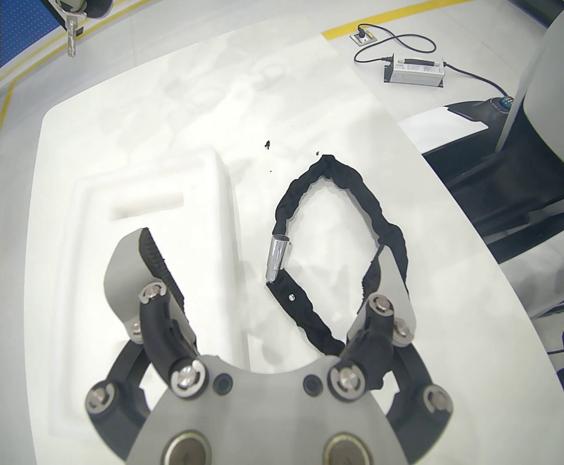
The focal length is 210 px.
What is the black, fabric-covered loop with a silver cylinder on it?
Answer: A chain lock
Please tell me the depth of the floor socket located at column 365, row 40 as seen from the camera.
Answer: approximately 111.7 cm
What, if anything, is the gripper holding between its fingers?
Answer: The gripper is open and isn't holding anything between its fingers.
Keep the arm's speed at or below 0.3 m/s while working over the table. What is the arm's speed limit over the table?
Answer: 0.3 m/s
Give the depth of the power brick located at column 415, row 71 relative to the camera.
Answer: approximately 93.3 cm
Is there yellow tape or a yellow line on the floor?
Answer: Yes, there are yellow lines on the floor.
